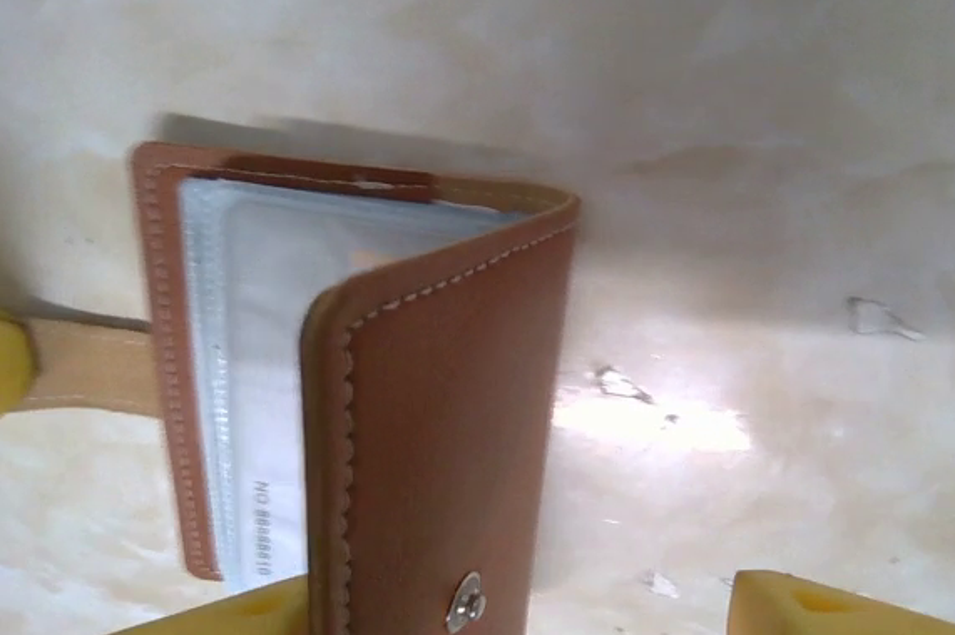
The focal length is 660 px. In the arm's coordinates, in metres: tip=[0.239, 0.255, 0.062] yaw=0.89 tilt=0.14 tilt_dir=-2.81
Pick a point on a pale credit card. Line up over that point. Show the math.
Pale credit card: at (265, 498)
Going straight down, the gripper lands at: (566, 424)
Error right in the image ≈ -0.064 m
Error up in the image ≈ -0.013 m
Image right, in the arm's axes = (cos(yaw), sin(yaw)) = (cos(0.89), sin(0.89)) = (0.629, 0.777)
Image up, in the arm's axes = (-sin(yaw), cos(yaw)) = (-0.777, 0.629)
Move = error right * image right + error up * image up = -0.064 * (0.629, 0.777) + (-0.013) * (-0.777, 0.629) = (-0.030, -0.058) m
Target = tip + move = (0.239, 0.255) + (-0.030, -0.058) = (0.209, 0.197) m
Distance to move = sqrt((-0.030)^2 + (-0.058)^2) = 0.065 m
Lined up to begin with (within 0.02 m)? 0.065 >= 0.02, so no
